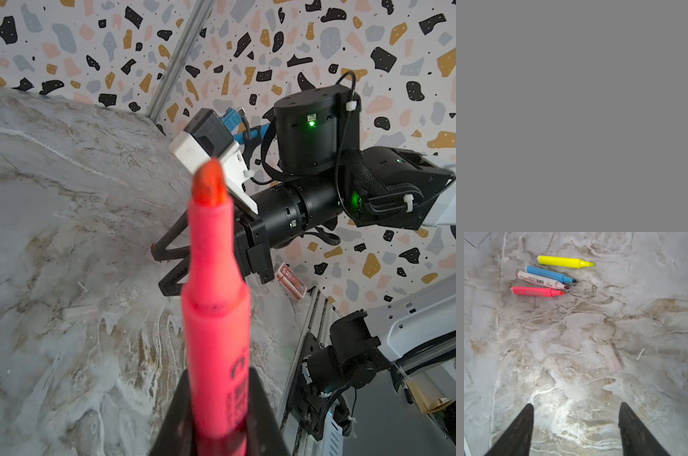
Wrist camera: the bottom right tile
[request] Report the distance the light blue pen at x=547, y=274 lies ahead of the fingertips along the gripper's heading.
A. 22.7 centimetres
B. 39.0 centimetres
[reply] A. 22.7 centimetres
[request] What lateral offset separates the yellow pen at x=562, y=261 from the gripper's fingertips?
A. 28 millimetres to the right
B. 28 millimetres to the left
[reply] B. 28 millimetres to the left
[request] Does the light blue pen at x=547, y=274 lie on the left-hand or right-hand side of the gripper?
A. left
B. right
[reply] A. left
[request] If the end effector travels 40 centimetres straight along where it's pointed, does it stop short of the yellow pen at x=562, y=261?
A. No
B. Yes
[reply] A. No
